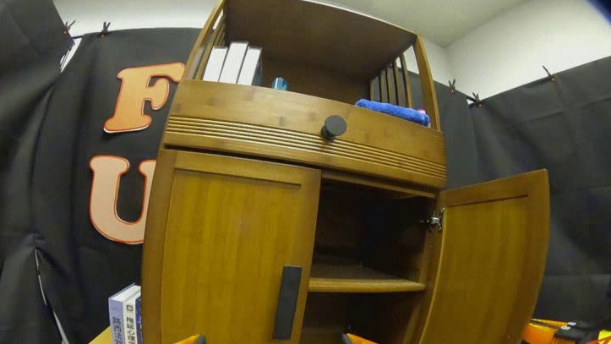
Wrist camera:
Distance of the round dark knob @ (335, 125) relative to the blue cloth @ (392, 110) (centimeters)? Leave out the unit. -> 19.6
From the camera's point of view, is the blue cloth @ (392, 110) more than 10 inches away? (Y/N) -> Y
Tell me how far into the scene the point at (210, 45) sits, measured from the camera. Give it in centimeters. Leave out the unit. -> 57.8
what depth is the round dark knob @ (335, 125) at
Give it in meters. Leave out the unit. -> 0.441
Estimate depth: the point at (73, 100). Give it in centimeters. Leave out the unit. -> 69.3
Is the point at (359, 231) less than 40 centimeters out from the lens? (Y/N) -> N
